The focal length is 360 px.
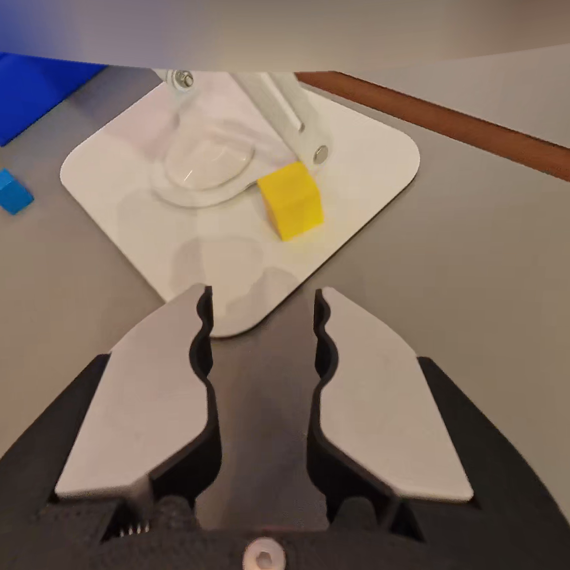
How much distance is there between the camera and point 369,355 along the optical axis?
0.094m

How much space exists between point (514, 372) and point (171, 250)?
18.3 centimetres

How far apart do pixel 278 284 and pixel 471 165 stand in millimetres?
125

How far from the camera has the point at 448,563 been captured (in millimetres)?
49

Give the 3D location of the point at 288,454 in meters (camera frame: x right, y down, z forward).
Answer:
(0.001, 0.073, 0.148)

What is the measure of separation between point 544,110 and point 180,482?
0.262 metres

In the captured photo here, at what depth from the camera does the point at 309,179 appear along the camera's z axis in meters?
0.185

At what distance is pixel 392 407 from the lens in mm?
79

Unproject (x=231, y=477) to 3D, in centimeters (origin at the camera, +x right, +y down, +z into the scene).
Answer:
(-2.4, 8.4, 14.7)

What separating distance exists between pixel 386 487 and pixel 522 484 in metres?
0.025

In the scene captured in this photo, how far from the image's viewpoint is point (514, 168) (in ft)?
0.662

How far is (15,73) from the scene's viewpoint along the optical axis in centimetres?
29.4

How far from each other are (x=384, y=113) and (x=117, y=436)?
0.242m

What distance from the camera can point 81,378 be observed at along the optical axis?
0.266ft

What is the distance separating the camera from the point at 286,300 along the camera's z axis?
7.33 inches

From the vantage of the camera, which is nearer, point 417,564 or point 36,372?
point 417,564

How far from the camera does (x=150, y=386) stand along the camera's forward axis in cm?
8.0

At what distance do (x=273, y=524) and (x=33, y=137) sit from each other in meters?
0.360

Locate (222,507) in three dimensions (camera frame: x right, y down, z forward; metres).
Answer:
(-0.027, 0.094, 0.141)
